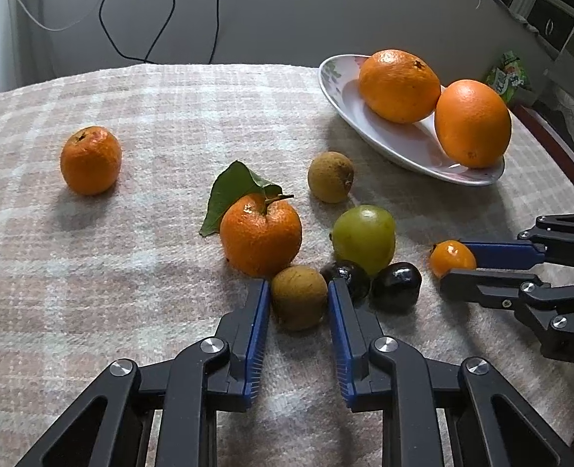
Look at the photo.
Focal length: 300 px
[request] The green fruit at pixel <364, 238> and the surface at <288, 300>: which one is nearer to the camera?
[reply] surface at <288, 300>
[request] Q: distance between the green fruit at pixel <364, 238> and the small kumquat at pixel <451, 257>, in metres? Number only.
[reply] 0.055
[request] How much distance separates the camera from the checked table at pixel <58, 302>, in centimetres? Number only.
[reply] 11.2
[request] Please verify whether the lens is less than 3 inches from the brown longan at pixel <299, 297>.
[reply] nope
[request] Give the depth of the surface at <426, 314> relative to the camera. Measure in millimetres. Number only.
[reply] 147
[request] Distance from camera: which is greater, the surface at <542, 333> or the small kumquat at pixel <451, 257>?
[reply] small kumquat at pixel <451, 257>
